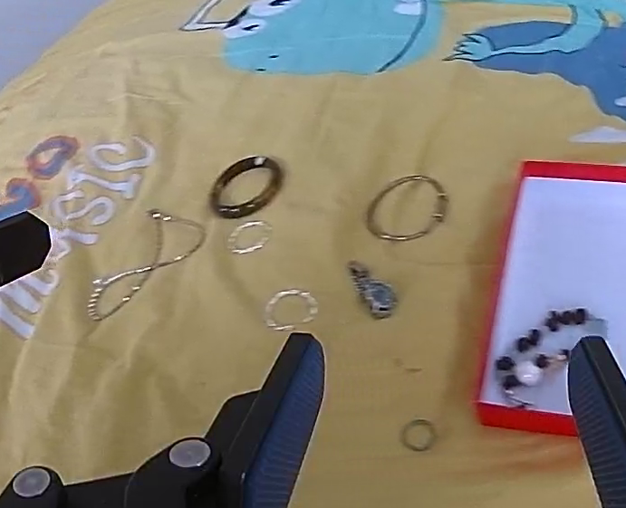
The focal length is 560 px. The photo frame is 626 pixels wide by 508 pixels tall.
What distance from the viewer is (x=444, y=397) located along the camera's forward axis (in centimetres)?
34.4

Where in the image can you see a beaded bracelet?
[538,344]

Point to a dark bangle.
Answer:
(250, 186)

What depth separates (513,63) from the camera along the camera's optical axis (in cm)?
56.4

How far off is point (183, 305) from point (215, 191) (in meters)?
0.142

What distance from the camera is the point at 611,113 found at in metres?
0.464

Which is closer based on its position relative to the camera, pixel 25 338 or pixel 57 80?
pixel 25 338

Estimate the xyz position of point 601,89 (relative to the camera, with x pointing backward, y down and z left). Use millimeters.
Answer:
(-492, -167, -287)

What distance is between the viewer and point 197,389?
39.6cm

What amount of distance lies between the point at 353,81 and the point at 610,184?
1.087ft

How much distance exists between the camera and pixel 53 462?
0.375 metres

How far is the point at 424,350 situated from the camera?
1.217ft

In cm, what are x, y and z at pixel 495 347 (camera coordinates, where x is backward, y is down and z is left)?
(-35.2, 6.3, -11.8)

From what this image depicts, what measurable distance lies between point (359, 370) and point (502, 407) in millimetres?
110

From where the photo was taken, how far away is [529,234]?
0.403m

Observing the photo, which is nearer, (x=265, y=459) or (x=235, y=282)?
(x=265, y=459)

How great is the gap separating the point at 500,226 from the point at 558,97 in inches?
7.20

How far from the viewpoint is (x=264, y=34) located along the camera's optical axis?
0.776 metres

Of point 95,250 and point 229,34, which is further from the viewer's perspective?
point 229,34

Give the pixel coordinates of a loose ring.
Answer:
(420,435)
